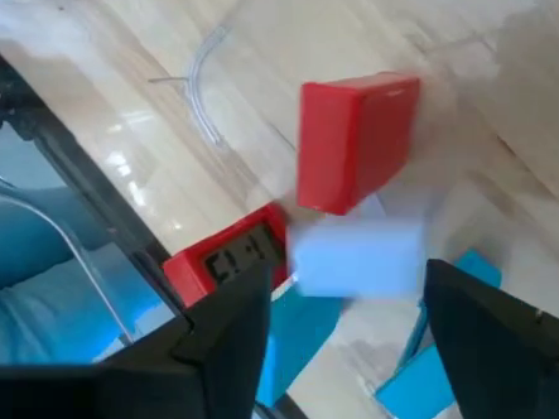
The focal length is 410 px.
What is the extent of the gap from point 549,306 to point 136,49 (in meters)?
0.23

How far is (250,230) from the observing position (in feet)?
0.62

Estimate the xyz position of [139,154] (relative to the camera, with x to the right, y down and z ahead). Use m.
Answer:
(-0.081, -0.032, 0.247)

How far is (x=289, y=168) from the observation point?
0.19m

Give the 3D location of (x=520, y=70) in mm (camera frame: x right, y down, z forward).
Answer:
(81, -47, 131)

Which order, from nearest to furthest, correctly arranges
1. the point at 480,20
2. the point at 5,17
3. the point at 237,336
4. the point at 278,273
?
the point at 237,336, the point at 480,20, the point at 278,273, the point at 5,17

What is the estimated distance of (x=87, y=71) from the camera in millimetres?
247

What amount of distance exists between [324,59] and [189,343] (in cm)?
13.6

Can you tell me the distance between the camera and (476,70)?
13.8 cm

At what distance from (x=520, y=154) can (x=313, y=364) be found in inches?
6.01

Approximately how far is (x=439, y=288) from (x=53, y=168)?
10.92 inches

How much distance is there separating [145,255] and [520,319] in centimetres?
24.0

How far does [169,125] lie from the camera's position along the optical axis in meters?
0.23

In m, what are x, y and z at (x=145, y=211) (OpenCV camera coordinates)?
(-0.082, 0.001, 0.261)

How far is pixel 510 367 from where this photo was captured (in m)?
0.07

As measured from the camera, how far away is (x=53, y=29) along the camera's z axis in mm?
251

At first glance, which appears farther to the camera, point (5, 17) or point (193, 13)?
point (5, 17)

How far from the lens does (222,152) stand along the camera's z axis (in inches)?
8.36

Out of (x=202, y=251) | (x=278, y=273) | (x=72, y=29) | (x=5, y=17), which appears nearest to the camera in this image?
(x=202, y=251)

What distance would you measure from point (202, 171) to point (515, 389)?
185mm

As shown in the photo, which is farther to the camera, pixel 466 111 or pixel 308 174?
pixel 466 111

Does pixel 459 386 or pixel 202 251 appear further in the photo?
pixel 202 251

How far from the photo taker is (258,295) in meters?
0.09
